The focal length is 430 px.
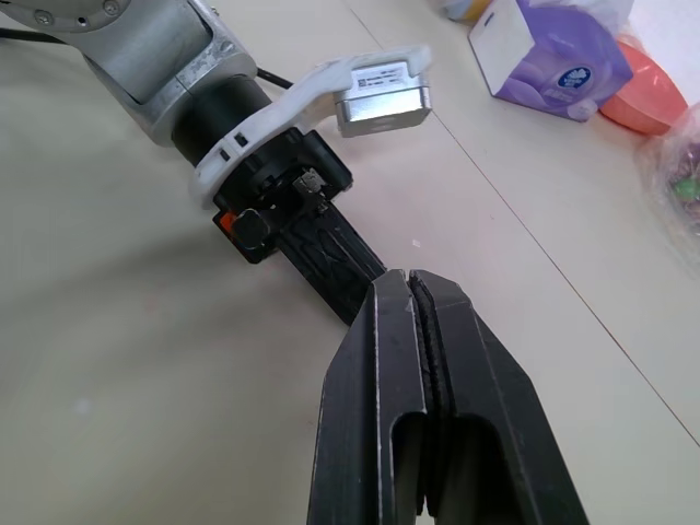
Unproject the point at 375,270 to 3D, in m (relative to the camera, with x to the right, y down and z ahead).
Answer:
(0.013, 0.004, 0.184)

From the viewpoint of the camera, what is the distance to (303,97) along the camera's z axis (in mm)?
157

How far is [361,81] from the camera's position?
0.159 meters

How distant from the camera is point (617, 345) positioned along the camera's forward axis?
0.280 metres

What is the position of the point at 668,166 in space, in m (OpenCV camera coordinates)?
(0.290, -0.085, 0.383)

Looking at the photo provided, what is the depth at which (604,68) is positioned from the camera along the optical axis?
0.396 m

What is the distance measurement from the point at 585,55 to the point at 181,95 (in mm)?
375

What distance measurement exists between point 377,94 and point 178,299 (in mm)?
119

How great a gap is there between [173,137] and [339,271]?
0.287ft

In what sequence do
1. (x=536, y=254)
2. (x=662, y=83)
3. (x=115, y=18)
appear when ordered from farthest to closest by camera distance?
(x=662, y=83) > (x=536, y=254) > (x=115, y=18)

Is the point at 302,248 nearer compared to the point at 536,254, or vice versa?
the point at 302,248

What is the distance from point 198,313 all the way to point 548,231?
25.2 cm

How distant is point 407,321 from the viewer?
0.072 m

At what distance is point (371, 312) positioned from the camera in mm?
74

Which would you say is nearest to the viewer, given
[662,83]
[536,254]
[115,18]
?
[115,18]

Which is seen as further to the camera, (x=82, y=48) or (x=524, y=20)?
(x=524, y=20)

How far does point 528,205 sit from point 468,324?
284mm

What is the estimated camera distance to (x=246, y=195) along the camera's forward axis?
0.167 m

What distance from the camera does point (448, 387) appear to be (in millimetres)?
61

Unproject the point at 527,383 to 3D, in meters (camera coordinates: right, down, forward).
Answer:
(0.027, 0.018, 0.063)

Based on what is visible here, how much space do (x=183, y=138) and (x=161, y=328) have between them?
78mm

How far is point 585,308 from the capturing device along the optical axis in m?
0.285
